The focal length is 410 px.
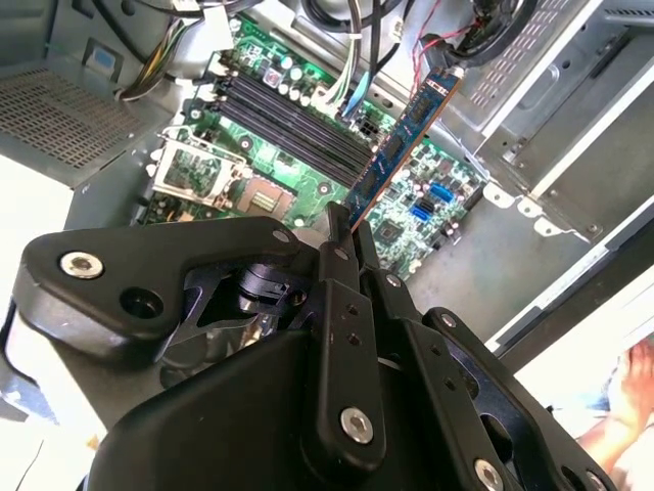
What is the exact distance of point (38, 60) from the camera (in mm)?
272

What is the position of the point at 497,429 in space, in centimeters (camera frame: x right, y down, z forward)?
(4.0, 4.3, 9.4)

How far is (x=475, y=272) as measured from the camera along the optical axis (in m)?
0.317

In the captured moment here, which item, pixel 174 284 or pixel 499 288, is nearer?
pixel 174 284

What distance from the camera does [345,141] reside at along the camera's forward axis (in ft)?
1.048

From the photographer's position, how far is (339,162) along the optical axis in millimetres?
329

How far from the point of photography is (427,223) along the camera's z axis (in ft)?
1.193

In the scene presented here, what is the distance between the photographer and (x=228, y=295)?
0.346ft

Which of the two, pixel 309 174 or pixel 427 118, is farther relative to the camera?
pixel 309 174

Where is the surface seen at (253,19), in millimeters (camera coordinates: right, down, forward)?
(-51, -160, 286)

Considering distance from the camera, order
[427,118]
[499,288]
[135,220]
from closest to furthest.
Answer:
[427,118] → [499,288] → [135,220]

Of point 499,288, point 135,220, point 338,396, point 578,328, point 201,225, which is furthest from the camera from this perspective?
point 135,220

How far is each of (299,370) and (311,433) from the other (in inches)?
0.68

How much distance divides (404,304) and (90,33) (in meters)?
0.315

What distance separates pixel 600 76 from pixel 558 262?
153mm

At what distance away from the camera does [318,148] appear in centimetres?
32.5

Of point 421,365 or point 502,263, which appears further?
point 502,263

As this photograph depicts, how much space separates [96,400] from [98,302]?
15 mm

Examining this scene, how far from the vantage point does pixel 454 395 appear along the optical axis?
3.08 inches

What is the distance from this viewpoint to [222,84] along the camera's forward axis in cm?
29.0

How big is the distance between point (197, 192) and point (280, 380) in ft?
0.987

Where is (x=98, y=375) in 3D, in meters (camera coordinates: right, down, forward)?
(-0.037, 0.021, 0.065)

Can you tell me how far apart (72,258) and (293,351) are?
44mm
